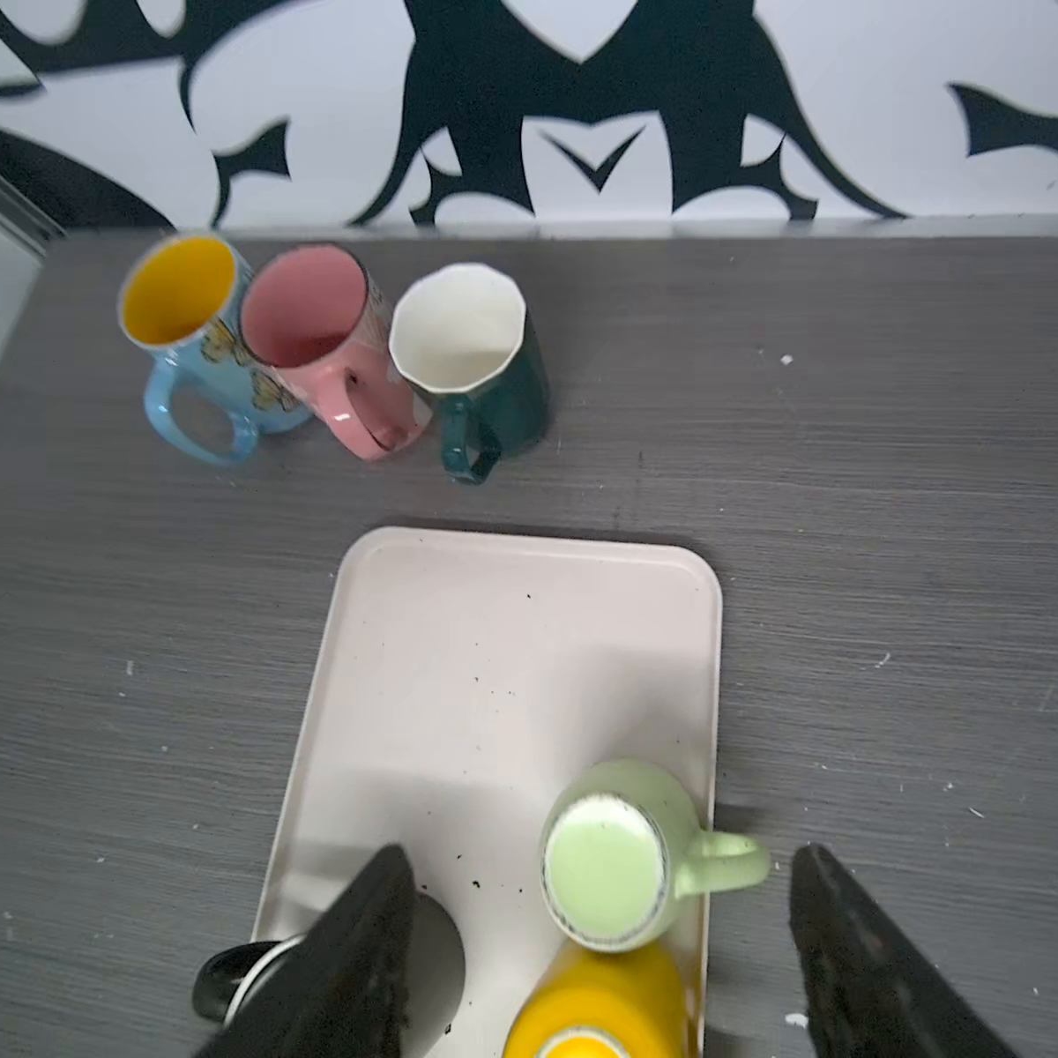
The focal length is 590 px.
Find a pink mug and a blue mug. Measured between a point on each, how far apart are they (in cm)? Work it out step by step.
Pink mug: at (312, 317), depth ~ 39.9 cm
Blue mug: at (182, 292), depth ~ 41.6 cm
Offset across the image ~ 10.1 cm
Depth offset = 41.6 - 39.9 = 1.7 cm
Distance = sqrt(offset across the image**2 + depth offset**2) = sqrt(10.1**2 + 1.7**2) = 10.2 cm
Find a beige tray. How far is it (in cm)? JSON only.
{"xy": [517, 659], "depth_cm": 39.8}
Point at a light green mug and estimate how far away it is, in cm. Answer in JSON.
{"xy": [629, 853], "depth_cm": 26.0}
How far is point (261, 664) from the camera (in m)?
0.426
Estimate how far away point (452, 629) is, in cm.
41.1
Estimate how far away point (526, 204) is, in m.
0.526
